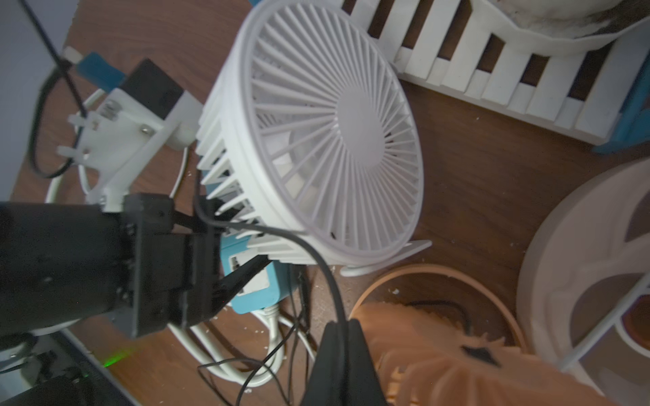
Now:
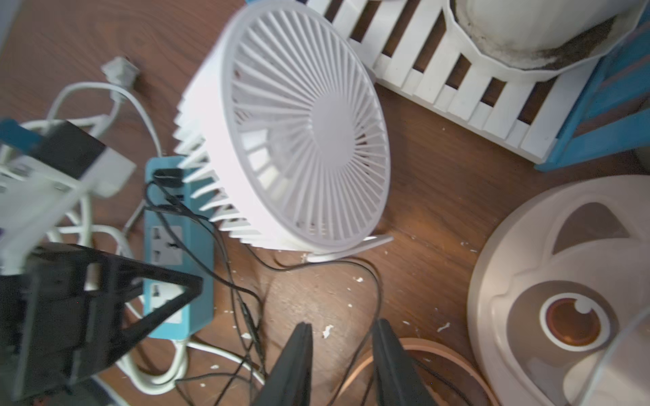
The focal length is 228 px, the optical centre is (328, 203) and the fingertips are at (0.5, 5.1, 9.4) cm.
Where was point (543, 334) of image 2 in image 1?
[620, 339]
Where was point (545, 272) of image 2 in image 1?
[618, 263]
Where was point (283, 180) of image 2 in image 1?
[310, 189]
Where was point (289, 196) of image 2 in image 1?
[319, 206]
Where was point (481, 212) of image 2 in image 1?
[530, 206]
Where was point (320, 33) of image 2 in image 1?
[339, 26]
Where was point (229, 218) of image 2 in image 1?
[255, 233]
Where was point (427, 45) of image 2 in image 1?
[451, 31]
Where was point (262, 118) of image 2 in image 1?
[285, 121]
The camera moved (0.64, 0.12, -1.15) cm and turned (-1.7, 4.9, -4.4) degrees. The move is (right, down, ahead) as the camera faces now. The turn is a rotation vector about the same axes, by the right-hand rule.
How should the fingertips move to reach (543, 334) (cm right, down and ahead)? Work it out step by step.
In image 1: (620, 339)
Lens distortion: small, but non-square pixels can throw off triangulation
Depth by eye ~ 16.8 cm
Right of the camera ~ 15.9 cm
Down from the camera ~ 9.0 cm
From the fingertips = (right, down, depth) - fingertips = (15.9, 9.0, 16.8) - (0.5, 5.1, 9.4) = (15.4, 3.9, 7.4) cm
Between the fingers? no
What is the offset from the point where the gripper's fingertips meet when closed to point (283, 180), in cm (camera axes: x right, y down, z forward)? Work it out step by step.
In image 1: (310, 189)
Lens distortion: small
Corrected for the turn = (310, 189) rotated by (1.7, -4.9, 4.4) degrees = (292, 180)
Shift in x = 292 - 283 = 9 px, too small to triangulate
Depth by eye ~ 12.1 cm
Right of the camera = (x - centre x) * depth / focal length = (283 - 328) * 12.1 / 228 = -2.4 cm
Down from the camera = (y - centre y) * depth / focal length = (180 - 203) * 12.1 / 228 = -1.2 cm
From the fingertips = (right, down, depth) - fingertips = (-2.4, -1.2, 12.1) - (0.5, 5.1, 9.4) = (-2.9, -6.3, 2.7) cm
Between the fingers? no
